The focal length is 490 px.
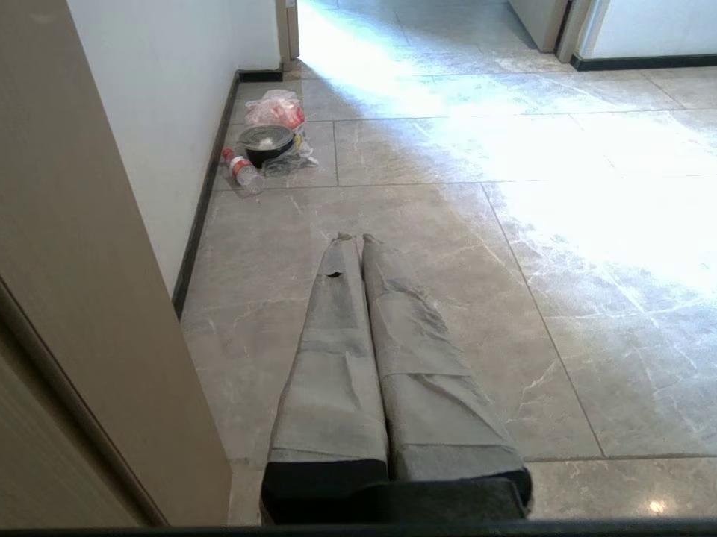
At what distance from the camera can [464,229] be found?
1.259 metres

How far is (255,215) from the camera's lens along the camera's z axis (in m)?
1.282

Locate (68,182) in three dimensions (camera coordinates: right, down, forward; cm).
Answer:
(-18.2, -5.4, 29.0)

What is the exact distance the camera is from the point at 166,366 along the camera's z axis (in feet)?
1.531

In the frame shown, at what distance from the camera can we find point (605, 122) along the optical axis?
67.20 inches

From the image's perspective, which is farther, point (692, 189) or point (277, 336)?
point (692, 189)

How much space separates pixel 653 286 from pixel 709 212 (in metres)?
0.386

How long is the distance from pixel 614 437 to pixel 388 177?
0.865m

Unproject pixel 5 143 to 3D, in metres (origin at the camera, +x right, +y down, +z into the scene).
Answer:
(-0.176, -0.063, 0.229)

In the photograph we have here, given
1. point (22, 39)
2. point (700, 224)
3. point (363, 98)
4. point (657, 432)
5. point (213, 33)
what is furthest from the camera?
point (363, 98)

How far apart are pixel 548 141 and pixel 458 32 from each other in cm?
107.6

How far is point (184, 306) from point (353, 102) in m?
1.090

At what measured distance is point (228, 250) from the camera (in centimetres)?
117.5

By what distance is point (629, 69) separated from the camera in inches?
80.96

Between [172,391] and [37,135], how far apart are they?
11.74 inches

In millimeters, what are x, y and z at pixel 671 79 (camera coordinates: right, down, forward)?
(1190, -725, 1980)

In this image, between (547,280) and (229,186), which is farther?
(229,186)

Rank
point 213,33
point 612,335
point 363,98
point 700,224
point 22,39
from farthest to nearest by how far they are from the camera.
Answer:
1. point 363,98
2. point 213,33
3. point 700,224
4. point 612,335
5. point 22,39

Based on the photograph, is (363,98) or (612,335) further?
(363,98)

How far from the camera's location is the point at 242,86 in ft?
6.197

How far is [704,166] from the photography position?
151.1 centimetres

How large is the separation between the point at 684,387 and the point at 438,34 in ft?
6.473

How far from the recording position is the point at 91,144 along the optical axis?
327mm
